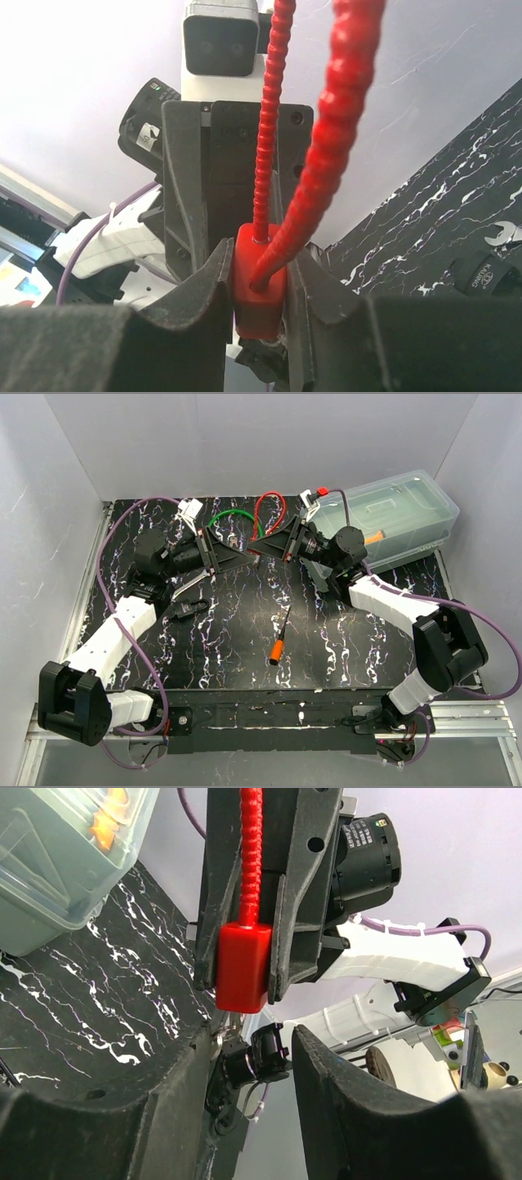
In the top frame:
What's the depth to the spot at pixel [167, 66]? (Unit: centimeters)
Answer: Around 65.2 cm.
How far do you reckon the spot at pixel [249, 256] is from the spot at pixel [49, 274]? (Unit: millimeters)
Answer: Around 416 mm.
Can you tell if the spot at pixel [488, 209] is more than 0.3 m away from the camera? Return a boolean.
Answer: True
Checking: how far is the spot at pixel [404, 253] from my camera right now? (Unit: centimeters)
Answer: Around 56.4 cm.
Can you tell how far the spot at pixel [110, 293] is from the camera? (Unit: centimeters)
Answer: Around 48.0 cm.
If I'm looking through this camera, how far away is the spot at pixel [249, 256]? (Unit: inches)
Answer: Around 4.9 in.
